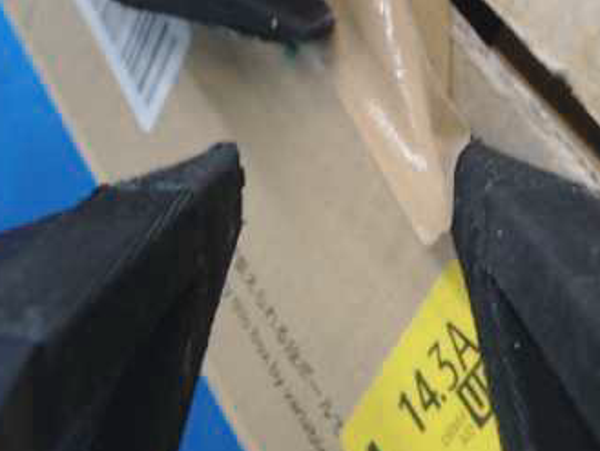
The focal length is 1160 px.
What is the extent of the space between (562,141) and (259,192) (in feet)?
0.229

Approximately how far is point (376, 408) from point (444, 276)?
28mm

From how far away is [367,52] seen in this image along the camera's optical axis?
175 millimetres

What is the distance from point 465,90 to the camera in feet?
0.541

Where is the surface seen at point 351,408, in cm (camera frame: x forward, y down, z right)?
(19.4, 3.0, 0.8)

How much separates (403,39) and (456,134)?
0.018 meters

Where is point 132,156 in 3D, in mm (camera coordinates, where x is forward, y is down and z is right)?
(246, -15, -35)

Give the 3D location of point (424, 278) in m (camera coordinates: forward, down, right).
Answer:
(0.176, 0.008, 0.019)

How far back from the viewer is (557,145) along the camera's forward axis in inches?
5.99

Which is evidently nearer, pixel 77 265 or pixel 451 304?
pixel 77 265

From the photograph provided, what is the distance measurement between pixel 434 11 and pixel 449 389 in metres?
0.056

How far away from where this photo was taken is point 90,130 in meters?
0.262

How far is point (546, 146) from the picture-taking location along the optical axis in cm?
15.4

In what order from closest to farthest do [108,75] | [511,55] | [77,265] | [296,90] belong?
[77,265]
[511,55]
[296,90]
[108,75]

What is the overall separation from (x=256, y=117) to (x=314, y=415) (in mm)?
53

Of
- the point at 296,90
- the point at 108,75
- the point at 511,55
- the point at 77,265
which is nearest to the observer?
the point at 77,265

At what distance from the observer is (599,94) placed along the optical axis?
0.148m

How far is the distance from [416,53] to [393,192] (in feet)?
0.079

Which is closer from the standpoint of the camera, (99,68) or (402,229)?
(402,229)

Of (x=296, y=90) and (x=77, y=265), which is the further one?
(x=296, y=90)

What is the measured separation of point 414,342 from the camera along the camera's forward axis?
0.589ft

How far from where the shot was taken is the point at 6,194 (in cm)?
53.0

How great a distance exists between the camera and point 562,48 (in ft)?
0.498
